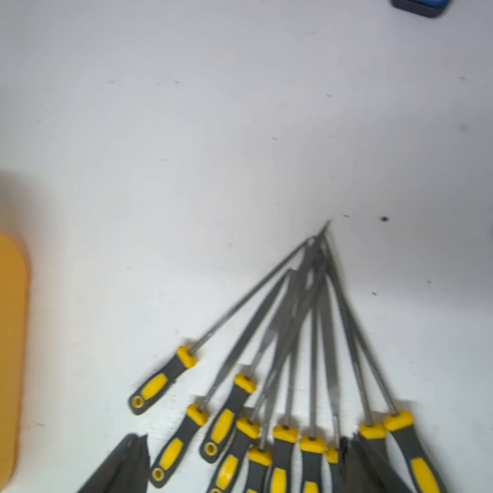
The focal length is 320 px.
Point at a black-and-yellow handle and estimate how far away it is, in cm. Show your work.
Position in the image: (148, 393)
Edges: (130, 409), (190, 353)
Span in the image = sqrt((190 - 130)^2 + (409 - 353)^2) = 82 px
Real span: about 6.0 cm
Depth = focal length * real span / span in the image = 320 * 6.0 / 82 = 23.4 cm
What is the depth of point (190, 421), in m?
0.230
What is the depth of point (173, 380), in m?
0.237
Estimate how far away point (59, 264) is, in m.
0.278
